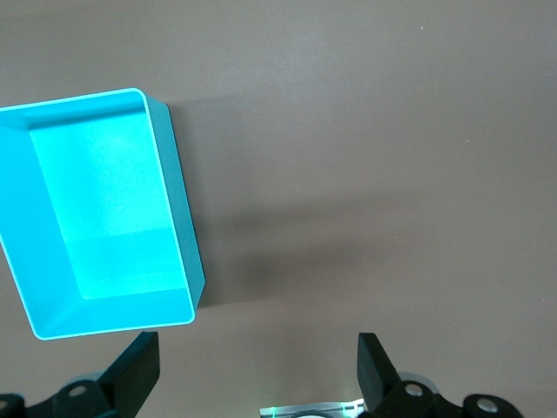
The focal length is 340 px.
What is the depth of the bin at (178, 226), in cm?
45.5
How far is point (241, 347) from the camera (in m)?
0.596
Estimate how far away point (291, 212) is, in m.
0.535
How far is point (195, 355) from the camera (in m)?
0.602
